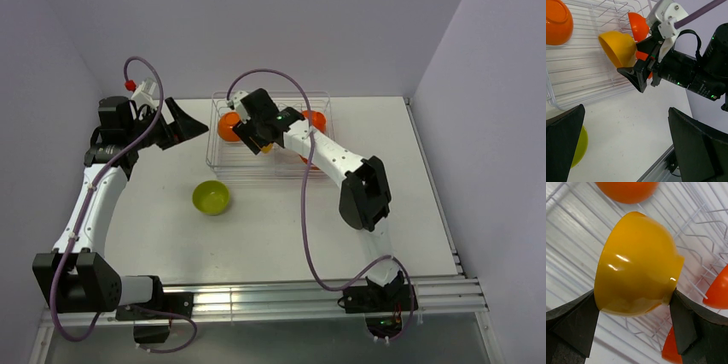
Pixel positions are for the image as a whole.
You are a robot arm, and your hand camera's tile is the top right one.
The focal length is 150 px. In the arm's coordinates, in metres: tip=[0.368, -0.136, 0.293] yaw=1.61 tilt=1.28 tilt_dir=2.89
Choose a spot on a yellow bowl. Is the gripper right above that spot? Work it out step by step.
Yellow bowl: at (619, 47)
Where the gripper would land: (548, 122)
Gap right in the image ≈ 0.063 m
Gap up in the image ≈ 0.146 m
Image right, in the arm's axes = (cos(yaw), sin(yaw)) = (cos(1.61), sin(1.61)) = (-0.039, 0.999)
Image up, in the arm's axes = (-sin(yaw), cos(yaw)) = (-0.999, -0.039)
Move = gap right * image right + gap up * image up = 0.063 * (-0.039, 0.999) + 0.146 * (-0.999, -0.039) = (-0.148, 0.057) m
Goal = tip + move = (0.368, -0.136) + (-0.148, 0.057) = (0.220, -0.079) m
Distance to move = sqrt((-0.148)^2 + 0.057^2) = 0.159 m
Lined up (within 0.02 m)? 0.159 >= 0.02, so no
